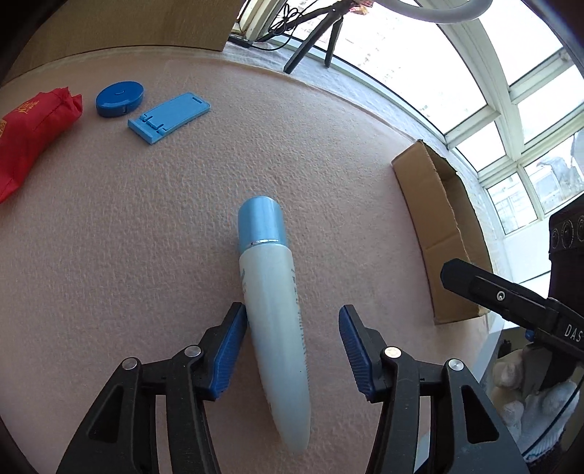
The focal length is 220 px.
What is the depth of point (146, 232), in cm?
12.0
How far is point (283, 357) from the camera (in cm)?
9.6
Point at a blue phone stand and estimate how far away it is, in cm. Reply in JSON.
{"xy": [170, 117], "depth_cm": 15.0}
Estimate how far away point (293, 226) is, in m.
0.18
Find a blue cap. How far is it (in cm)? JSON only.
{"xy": [261, 222], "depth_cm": 11.7}
